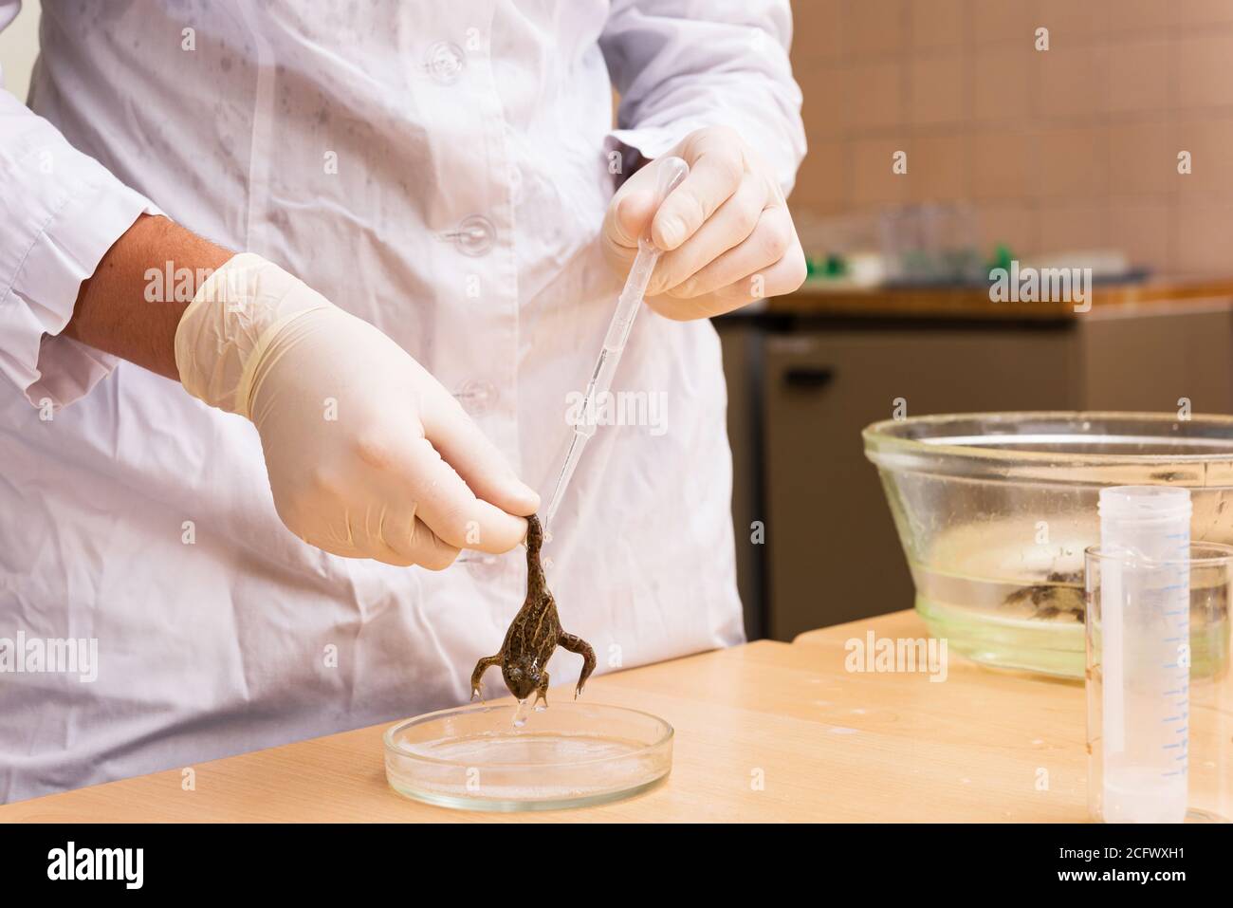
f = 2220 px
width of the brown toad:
34 millimetres.
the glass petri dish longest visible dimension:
108 millimetres.
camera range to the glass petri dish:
866 millimetres.
